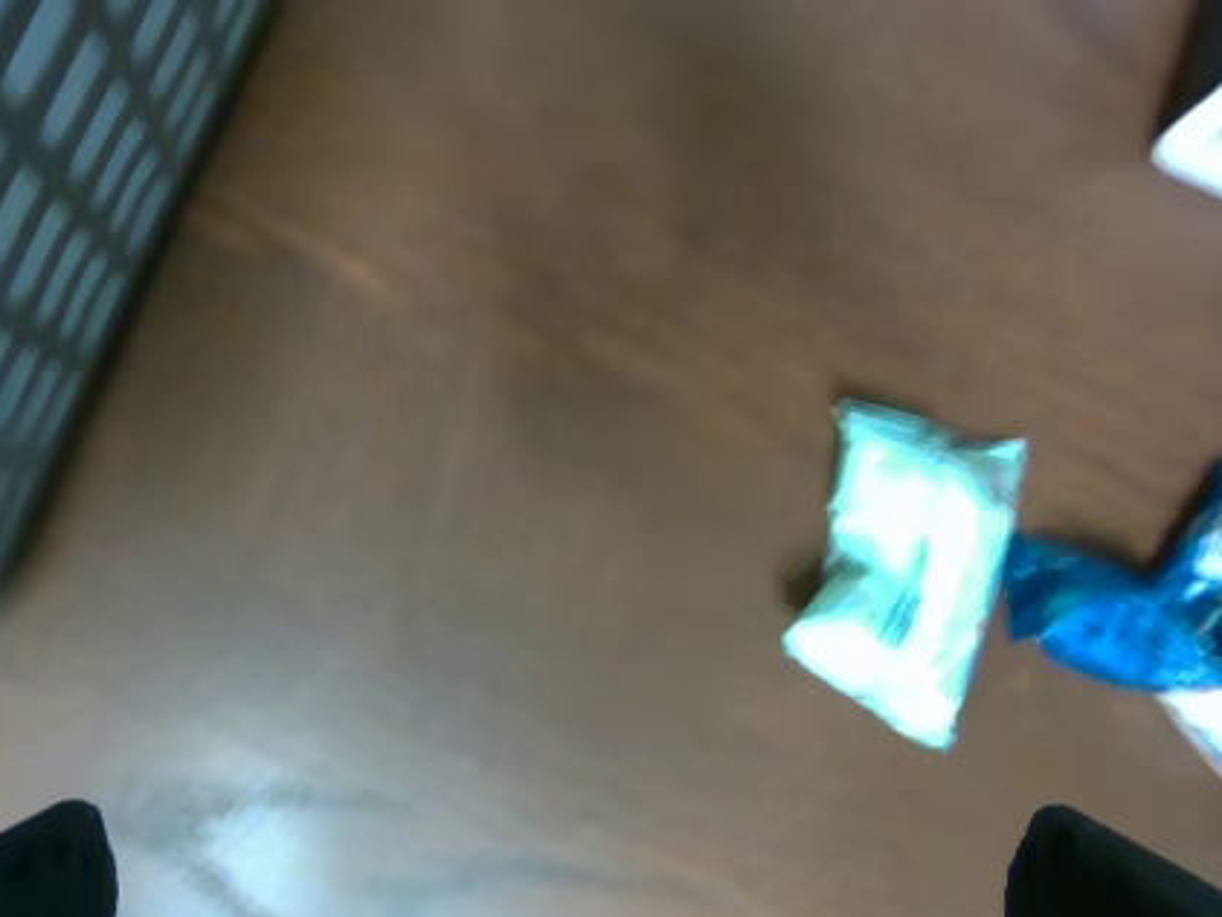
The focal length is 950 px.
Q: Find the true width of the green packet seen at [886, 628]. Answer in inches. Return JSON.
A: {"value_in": 2.4}
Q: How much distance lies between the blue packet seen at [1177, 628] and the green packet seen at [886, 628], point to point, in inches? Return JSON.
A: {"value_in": 4.5}
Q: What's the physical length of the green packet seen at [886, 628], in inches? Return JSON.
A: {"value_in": 4.7}
